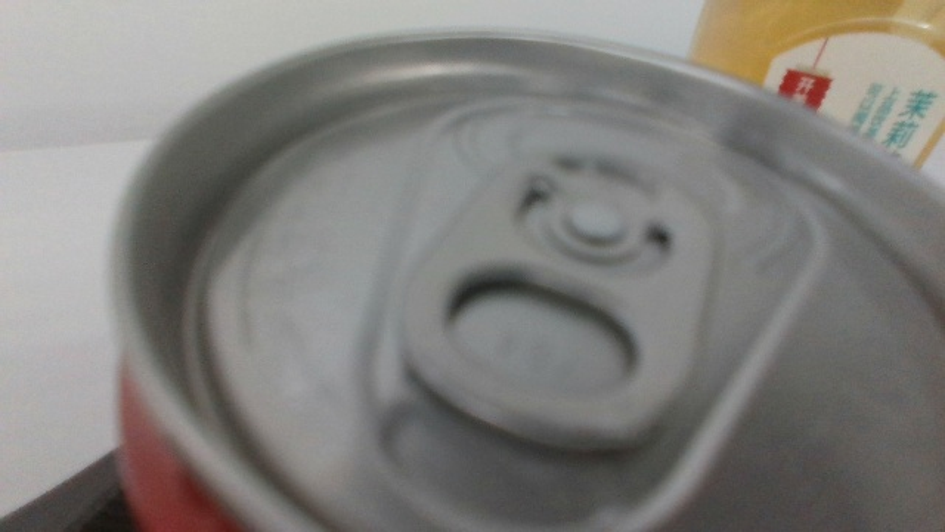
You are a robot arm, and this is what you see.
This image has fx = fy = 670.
Shift the hand to face the orange juice bottle: how much over and up or down?
[A] left by 3.2 inches / down by 2.5 inches
[B] right by 3.2 inches / down by 2.5 inches
[C] right by 3.2 inches / up by 2.5 inches
[D] left by 3.2 inches / up by 2.5 inches
C
I need to line up with the can at (529, 281). How far sideways?
Right by 0.5 inches
If the hand keeps moving straight where it points, how far until the fingertips are level with the can at (529, 281)?
[A] 3.6 inches
[B] 2.4 inches
A
